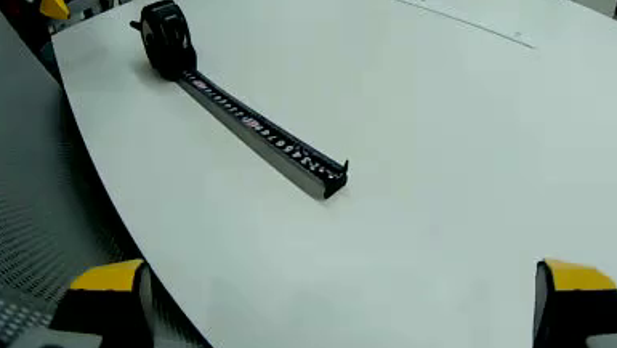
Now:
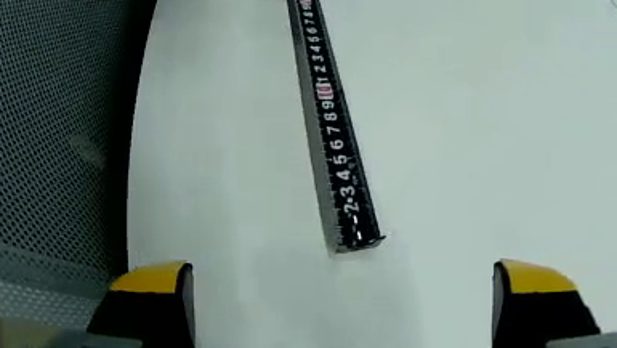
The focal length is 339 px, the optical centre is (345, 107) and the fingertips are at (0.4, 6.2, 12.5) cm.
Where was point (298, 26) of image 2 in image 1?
[205, 100]
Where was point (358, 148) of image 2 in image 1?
[295, 137]
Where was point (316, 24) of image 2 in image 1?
[218, 93]
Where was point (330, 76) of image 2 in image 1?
[249, 114]
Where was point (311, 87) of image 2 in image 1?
[240, 125]
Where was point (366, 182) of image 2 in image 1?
[314, 149]
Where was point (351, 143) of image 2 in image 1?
[289, 137]
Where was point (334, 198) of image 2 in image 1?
[300, 166]
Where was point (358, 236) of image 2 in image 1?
[330, 177]
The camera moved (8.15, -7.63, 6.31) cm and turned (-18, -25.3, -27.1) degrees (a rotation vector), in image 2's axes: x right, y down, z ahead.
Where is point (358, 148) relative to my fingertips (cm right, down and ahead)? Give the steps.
Same point in image 1: (295, 137)
Lens distortion: small
Corrected for the turn = (295, 137) rotated by (18, 25.3, 27.1) degrees = (462, 40)
Shift in y = 40 - 148 = -108 px
Pixels from centre = 40 - 107 = -67 px
Depth = (focal length * move down - pixels from centre * move ahead) / shift = (339 * (-7.63) - (-67) * 6.31) / (-108) = (-2586.57 - (-422.77)) / (-108) = -2163.8 / (-108) = 20.0 cm
Right of the camera = (x - centre x) * depth / focal length = (358 - 345) * 20.0 / 339 = 0.8 cm
Down from the camera = (y - centre y) * depth / focal length = (148 - 107) * 20.0 / 339 = 2.4 cm
From the fingertips = (right, down, depth) - fingertips = (0.8, 2.4, 20.0) - (0.4, 6.2, 12.5) = (0.4, -3.8, 7.5) cm
If I closed now, would that point be between the fingertips? no
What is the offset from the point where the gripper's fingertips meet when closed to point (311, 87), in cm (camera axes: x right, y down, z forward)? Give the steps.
Same point in image 1: (240, 125)
Lens distortion: small
Corrected for the turn = (240, 125) rotated by (18, 25.3, 27.1) degrees = (417, 4)
Shift in x = 417 - 311 = 106 px
Pixels from centre = 417 - 345 = 72 px
Depth = (focal length * move right - pixels from centre * move ahead) / shift = (339 * 8.15 - 72 * 6.31) / 106 = (2762.85 - 454.32) / 106 = 2308.53 / 106 = 21.8 cm
Right of the camera = (x - centre x) * depth / focal length = (311 - 345) * 21.8 / 339 = -2.2 cm
Down from the camera = (y - centre y) * depth / focal length = (87 - 107) * 21.8 / 339 = -1.3 cm
From the fingertips = (right, down, depth) - fingertips = (-2.2, -1.3, 21.8) - (0.4, 6.2, 12.5) = (-2.6, -7.5, 9.3) cm
If I closed now, would that point be between the fingertips? no
